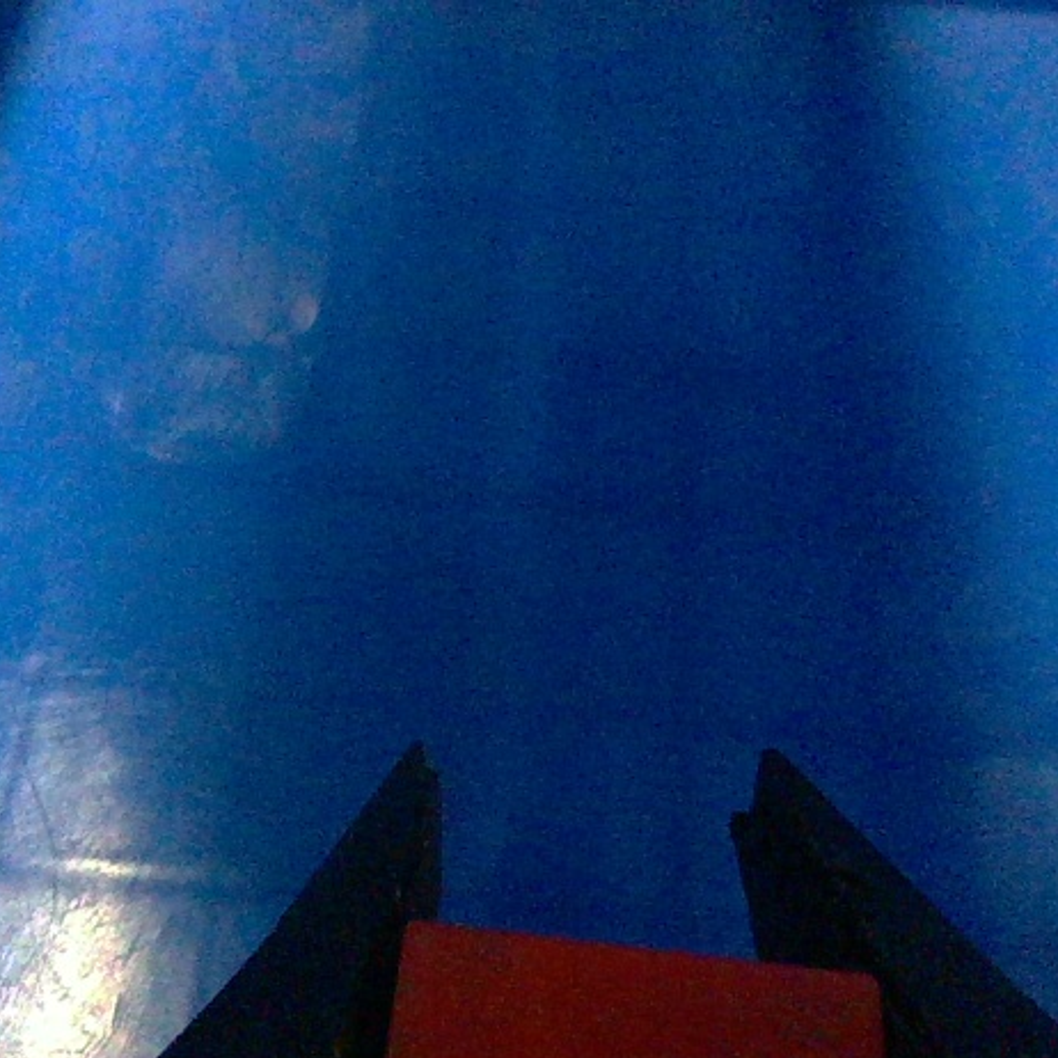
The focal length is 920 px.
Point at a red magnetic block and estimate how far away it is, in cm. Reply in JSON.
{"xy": [504, 1013], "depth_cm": 6.4}
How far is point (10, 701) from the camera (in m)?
0.14
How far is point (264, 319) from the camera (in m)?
0.16
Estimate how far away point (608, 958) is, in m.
0.07
